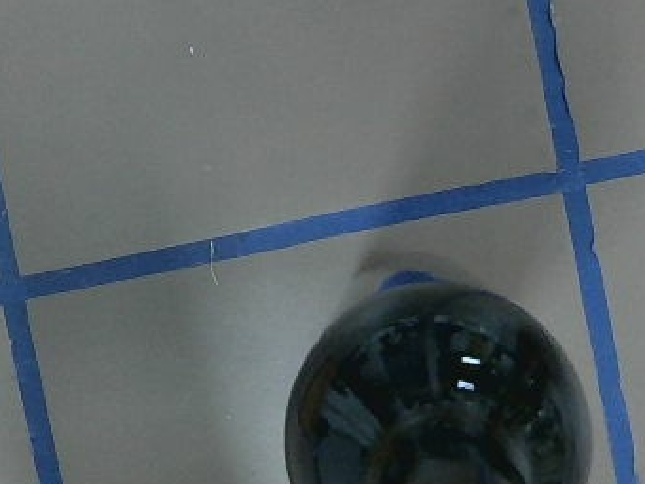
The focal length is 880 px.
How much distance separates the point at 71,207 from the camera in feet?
1.25

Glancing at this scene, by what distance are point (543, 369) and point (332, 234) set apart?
6.87 inches

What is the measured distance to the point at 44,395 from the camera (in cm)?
38.7

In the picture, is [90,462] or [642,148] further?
[90,462]

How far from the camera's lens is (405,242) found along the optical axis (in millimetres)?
366

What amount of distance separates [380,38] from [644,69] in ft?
0.36

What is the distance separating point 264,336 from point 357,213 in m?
0.07

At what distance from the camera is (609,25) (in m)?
0.35

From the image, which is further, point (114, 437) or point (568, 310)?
point (114, 437)

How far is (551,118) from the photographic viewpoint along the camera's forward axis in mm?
357

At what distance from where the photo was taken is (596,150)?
1.167ft

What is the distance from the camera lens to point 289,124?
0.37m

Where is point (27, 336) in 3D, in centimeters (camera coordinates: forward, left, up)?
(38.6, 12.4, -4.0)

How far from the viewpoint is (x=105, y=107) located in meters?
0.38

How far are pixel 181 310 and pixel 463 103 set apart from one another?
14.7 cm

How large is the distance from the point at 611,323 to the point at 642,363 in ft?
0.07

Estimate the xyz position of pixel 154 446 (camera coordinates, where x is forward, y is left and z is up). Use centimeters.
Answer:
(38.3, 7.1, -8.7)

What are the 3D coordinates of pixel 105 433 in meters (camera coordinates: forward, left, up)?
(0.385, 0.092, -0.081)

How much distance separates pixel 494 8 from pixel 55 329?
0.750 ft

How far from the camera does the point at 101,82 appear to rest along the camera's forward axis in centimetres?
37.5
